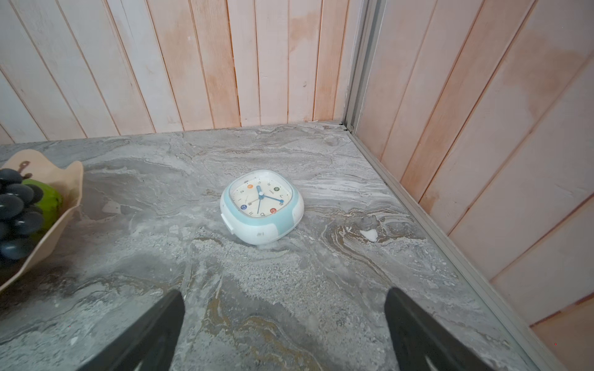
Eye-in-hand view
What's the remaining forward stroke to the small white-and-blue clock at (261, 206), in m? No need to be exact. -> It's 0.15m.
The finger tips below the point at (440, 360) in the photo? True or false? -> False.
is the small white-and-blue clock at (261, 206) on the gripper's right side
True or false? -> false
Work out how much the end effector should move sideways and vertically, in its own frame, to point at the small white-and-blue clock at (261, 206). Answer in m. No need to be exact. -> It's 0.03m left and 0.05m down in the gripper's frame.
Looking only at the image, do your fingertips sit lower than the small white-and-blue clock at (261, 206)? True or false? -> True.
